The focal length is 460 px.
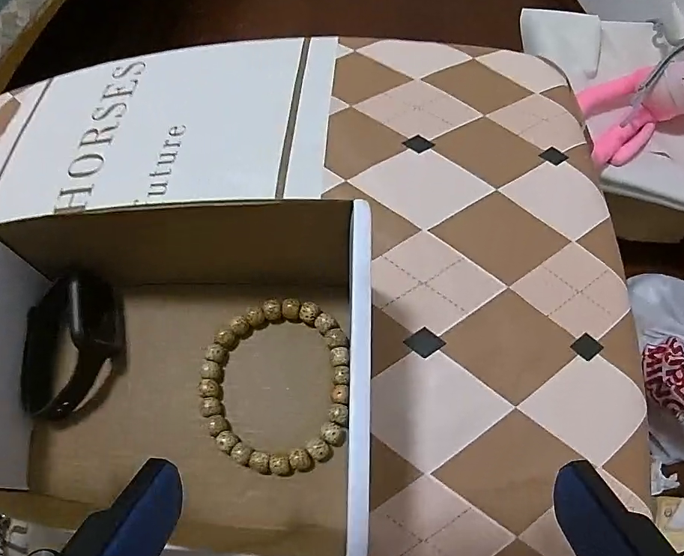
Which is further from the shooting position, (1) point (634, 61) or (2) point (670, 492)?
(1) point (634, 61)

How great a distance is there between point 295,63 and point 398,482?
0.269 metres

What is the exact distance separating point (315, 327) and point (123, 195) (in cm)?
14.8

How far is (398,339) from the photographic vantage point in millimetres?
210

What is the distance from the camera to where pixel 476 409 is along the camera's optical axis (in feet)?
0.637

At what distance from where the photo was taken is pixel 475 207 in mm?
240

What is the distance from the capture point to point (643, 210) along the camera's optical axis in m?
0.581

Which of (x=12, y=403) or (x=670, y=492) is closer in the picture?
(x=12, y=403)

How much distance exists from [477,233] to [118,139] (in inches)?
9.19

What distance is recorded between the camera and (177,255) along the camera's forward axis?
0.196m

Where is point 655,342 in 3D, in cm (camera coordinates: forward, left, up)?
(51.1, -41.8, -7.4)

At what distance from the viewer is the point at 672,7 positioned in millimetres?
586

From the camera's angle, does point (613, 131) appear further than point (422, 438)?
Yes

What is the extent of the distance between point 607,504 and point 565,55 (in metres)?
0.799

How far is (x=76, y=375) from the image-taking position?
0.185 m

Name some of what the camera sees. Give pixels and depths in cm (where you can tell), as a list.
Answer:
- box [359,379]: 13.2 cm
- bead bracelet [275,387]

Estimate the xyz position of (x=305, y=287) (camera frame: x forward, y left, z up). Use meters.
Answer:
(0.216, 0.017, -0.004)

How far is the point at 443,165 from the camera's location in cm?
25.2
